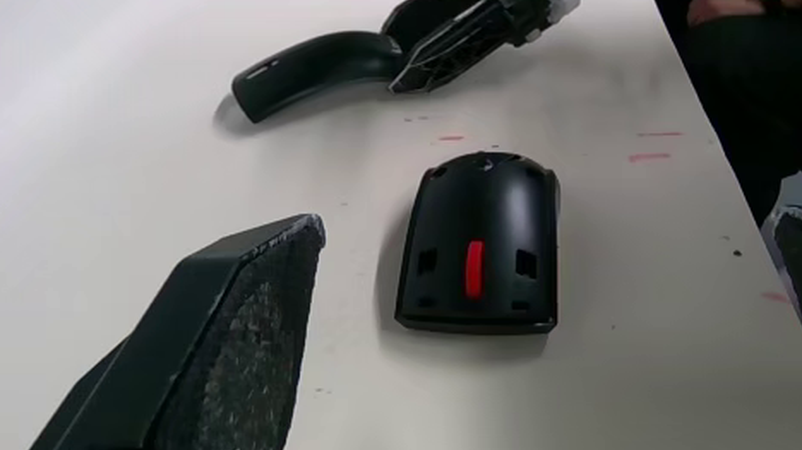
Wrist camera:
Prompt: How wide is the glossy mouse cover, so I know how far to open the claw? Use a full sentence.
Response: The glossy mouse cover measures 5.7 cm across.

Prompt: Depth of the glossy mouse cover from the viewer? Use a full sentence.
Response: The z-distance from the camera to the glossy mouse cover is 23.7 cm.

